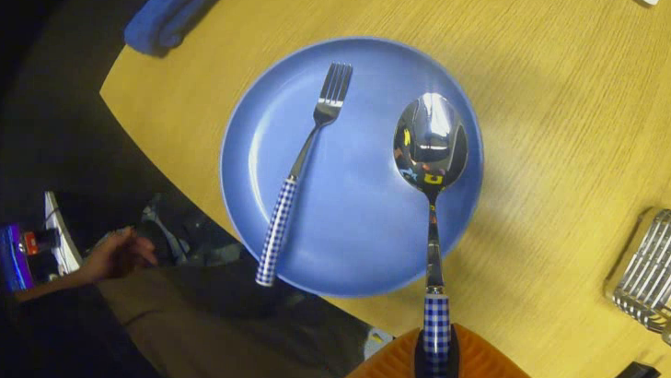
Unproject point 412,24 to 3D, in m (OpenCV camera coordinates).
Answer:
(0.052, -0.164, 0.221)

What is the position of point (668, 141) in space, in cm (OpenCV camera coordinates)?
(27.5, -6.0, 13.6)

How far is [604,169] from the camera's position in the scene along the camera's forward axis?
0.542 ft

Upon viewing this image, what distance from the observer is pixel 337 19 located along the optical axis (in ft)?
0.805

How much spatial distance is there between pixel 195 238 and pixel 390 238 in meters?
0.653

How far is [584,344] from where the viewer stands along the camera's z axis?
0.555ft

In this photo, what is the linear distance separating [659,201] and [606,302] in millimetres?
118

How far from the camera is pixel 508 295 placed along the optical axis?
0.197 m

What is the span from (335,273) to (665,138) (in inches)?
12.58

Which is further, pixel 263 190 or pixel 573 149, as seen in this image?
pixel 263 190

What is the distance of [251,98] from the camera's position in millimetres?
238

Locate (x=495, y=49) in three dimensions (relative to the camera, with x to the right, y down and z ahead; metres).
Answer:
(0.117, -0.135, 0.196)

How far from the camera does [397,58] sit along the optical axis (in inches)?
8.11

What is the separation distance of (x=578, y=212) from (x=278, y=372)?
32.7cm

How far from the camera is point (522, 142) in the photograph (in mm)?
191

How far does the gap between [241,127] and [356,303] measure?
0.197 m

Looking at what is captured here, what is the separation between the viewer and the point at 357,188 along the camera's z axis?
234 millimetres

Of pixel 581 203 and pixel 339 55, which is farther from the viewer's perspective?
pixel 339 55

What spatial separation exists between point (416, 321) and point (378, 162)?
153 mm

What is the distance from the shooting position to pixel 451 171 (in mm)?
170
